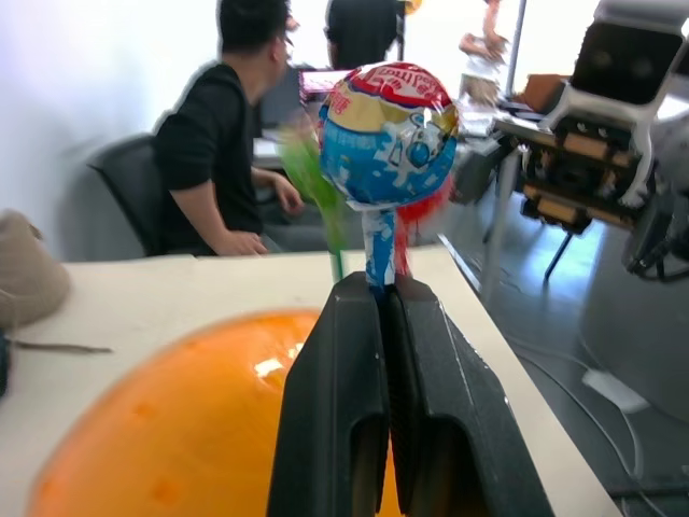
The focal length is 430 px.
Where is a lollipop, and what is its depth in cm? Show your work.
Pixel: (389, 117)
Edges: (321, 139), (430, 195)
Size in the image = sqrt((430 - 321)^2 + (195 - 139)^2) = 123 px
True size: about 2.7 cm
Distance = focal length * true size / size in the image = 430 * 2.7 / 123 = 9.4 cm
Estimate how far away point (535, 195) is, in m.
0.241
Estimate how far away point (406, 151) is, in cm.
8.9
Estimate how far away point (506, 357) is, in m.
0.481
